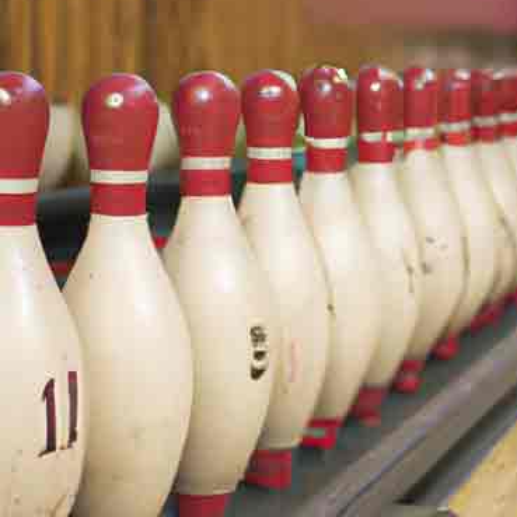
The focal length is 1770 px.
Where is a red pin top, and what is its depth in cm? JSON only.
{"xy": [119, 142], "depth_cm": 147.8}
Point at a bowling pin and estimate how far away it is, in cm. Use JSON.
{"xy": [283, 272], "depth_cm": 161.2}
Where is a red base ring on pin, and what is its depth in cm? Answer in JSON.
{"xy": [269, 470], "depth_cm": 164.6}
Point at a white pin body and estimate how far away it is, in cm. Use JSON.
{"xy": [222, 342], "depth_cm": 150.1}
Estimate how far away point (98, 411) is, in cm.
140.6
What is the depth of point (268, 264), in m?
1.611
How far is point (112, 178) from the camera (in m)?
1.461
